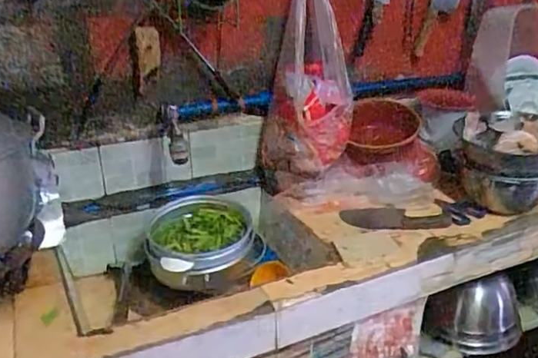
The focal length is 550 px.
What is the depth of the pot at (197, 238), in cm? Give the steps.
Endpoints: (143, 244), (265, 244)
Physical size ≈ 27.1 cm
Size in the image = 265 − 143 = 122 px
Depth = focal length × physical size ÷ size in the image = 550 × 27.1 ÷ 122 = 122.2 cm
